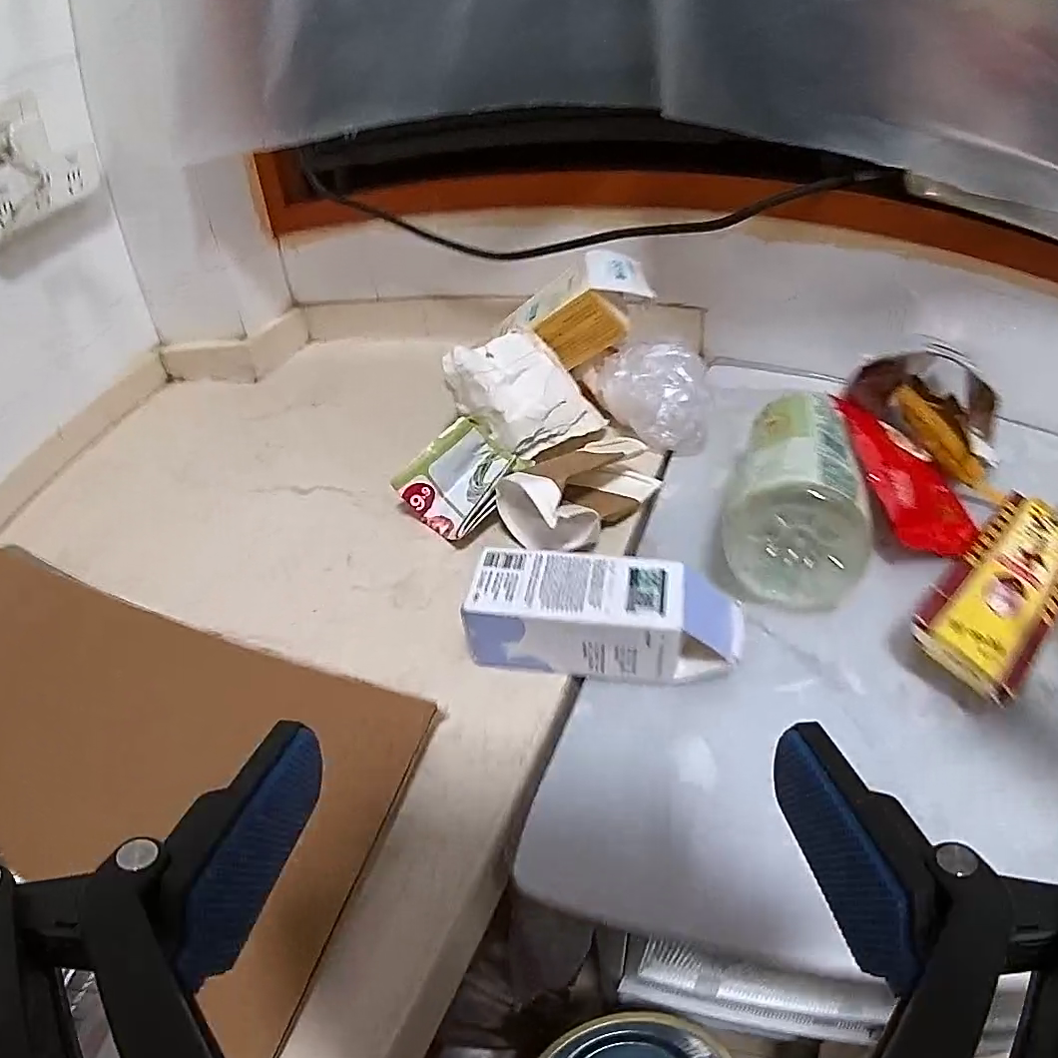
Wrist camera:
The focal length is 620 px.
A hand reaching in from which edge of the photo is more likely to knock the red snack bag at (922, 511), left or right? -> right
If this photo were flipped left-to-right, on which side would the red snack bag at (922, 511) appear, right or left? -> left
